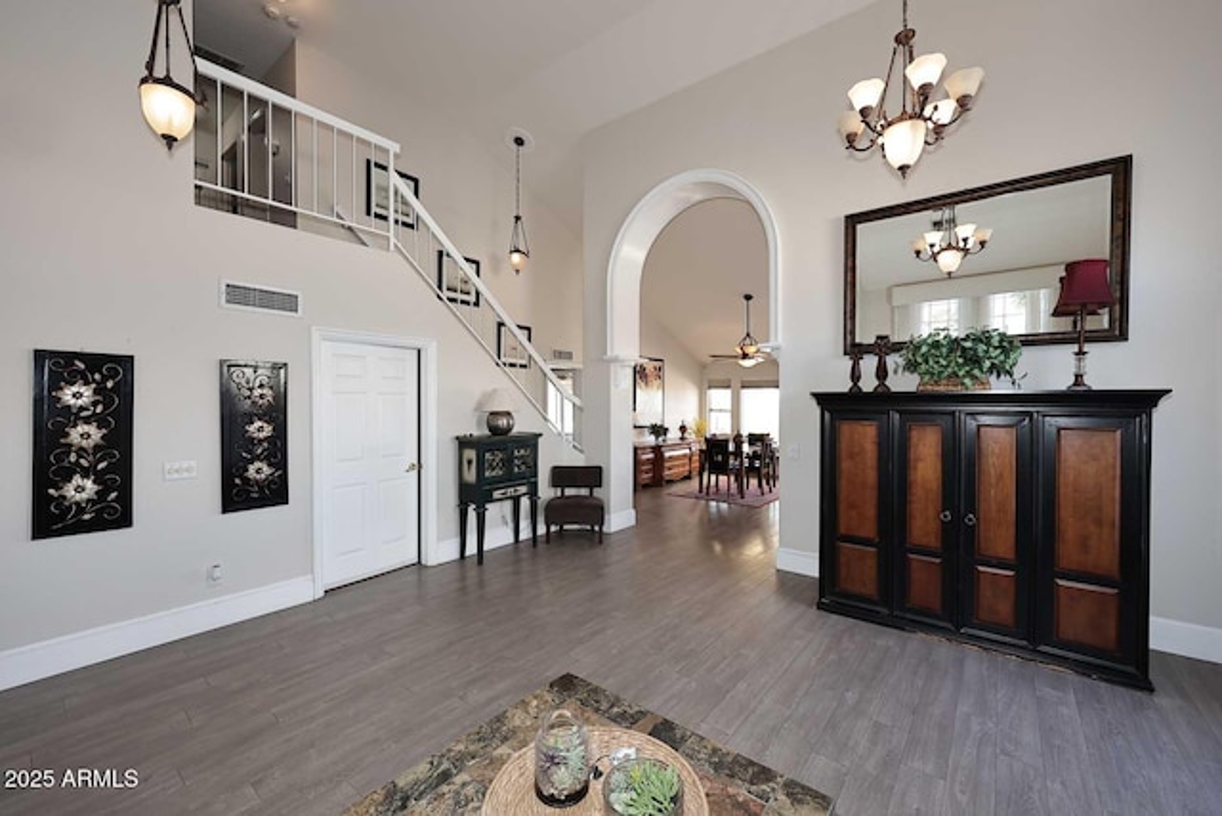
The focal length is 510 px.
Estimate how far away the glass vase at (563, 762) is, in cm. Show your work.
Edge pixels: (561, 708), (561, 805)
True size ≈ 26.2 cm
Size in pixels = 805 − 708 = 97 px
Distance = focal length × true size / size in pixels = 510 × 26.2 / 97 = 137.8 cm
